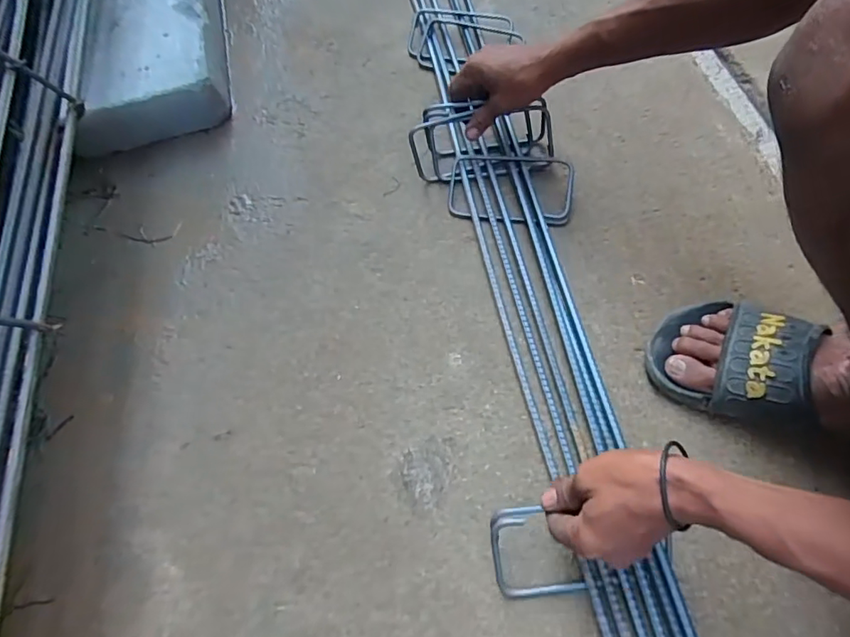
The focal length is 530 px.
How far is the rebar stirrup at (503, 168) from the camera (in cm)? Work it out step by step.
Edge pixels: (444, 182), (574, 192)
Real size ~ 15.2 cm
Apparent size = sqrt((574 - 444)**2 + (192 - 182)**2) = 130 px
Distance = focal length * real size / apparent size = 530 * 15.2 / 130 = 62.0 cm
